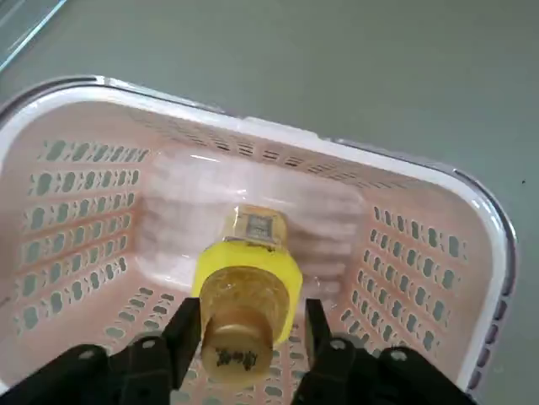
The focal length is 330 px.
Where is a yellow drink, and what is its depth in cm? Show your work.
Location: (250, 283)
Edges: (192, 287), (297, 306)
Size in the image = √((297 - 192)² + (306 - 287)²) = 107 px
Real size ≈ 5.8 cm
Depth = focal length · real size / size in the image = 330 · 5.8 / 107 = 17.9 cm
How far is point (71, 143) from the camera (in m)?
0.199
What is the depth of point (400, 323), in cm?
25.5
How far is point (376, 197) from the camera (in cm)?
30.8
